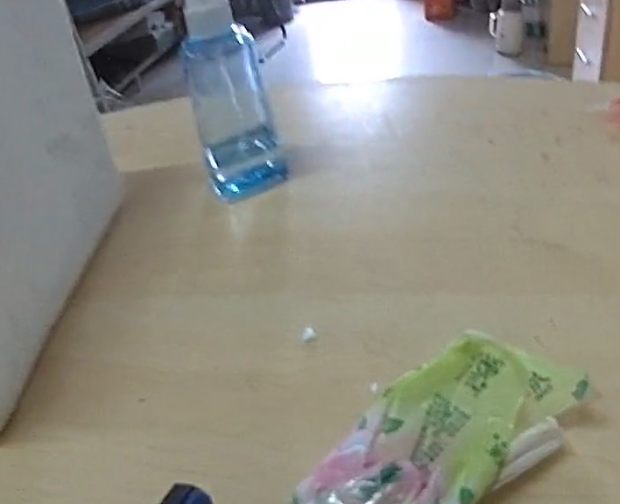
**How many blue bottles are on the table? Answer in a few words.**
One bottle

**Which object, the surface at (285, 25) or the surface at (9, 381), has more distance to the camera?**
the surface at (285, 25)

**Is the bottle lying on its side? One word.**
No

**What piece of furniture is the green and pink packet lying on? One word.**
Table

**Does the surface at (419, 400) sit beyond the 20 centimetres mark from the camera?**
no

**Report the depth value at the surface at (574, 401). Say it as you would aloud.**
fourteen centimetres

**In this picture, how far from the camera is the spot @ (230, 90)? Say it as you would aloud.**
twenty-five centimetres

